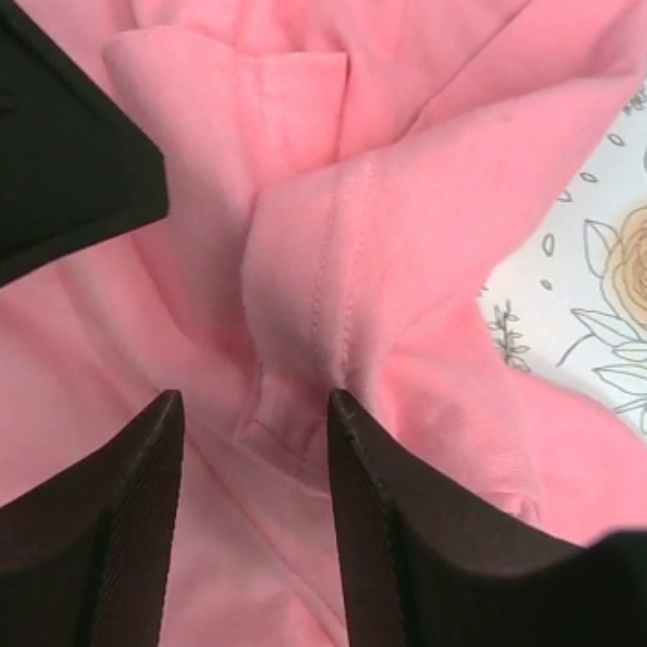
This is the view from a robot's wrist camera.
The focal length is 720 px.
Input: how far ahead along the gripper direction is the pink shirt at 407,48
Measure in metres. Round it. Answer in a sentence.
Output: Along the gripper's pointing direction, the pink shirt at 407,48 lies ahead of the fingertips by 0.10 metres.
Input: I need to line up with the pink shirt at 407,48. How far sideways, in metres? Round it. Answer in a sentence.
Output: The left-right offset of the pink shirt at 407,48 with respect to the end effector is 0.04 metres right.
